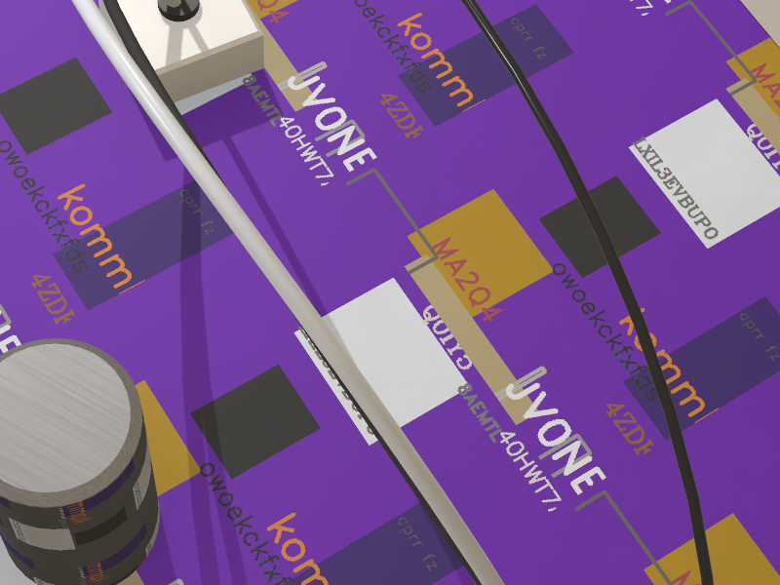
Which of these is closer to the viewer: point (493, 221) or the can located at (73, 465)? The can located at (73, 465)
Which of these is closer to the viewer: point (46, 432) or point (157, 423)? Point (46, 432)
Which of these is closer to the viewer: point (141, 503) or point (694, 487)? Point (694, 487)
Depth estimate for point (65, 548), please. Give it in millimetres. 694 mm
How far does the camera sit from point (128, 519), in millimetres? 700 mm
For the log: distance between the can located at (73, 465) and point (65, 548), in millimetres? 56 mm
